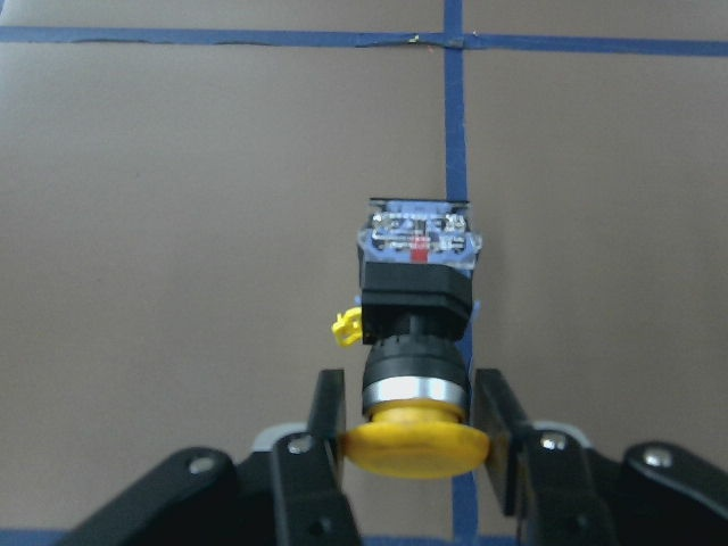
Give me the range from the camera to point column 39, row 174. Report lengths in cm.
~24.6 centimeters.

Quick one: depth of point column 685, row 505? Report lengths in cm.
~9.1 centimeters.

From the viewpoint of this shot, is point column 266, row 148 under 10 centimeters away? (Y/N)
N.

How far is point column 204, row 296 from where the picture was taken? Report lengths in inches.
~9.0 inches.

